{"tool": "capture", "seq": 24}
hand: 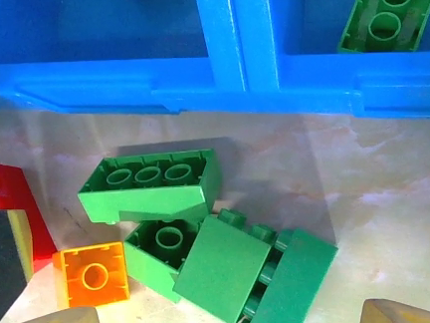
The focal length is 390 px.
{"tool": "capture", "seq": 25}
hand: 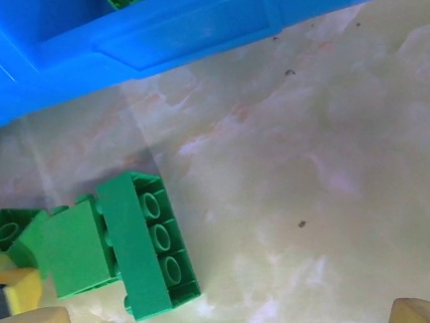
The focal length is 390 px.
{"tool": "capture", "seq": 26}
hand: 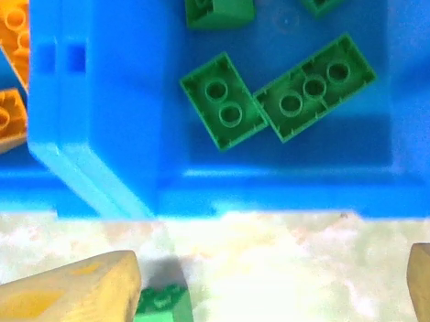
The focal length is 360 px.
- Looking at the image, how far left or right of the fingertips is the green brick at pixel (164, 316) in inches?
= left: 2.3
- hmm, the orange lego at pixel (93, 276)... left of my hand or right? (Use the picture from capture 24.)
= left
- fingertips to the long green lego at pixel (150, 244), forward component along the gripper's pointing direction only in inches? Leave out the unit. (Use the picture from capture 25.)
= 2.7
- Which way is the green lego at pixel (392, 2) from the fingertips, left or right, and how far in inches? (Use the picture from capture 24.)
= right: 3.0
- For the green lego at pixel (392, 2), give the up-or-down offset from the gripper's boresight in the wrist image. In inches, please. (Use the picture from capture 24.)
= up: 2.7
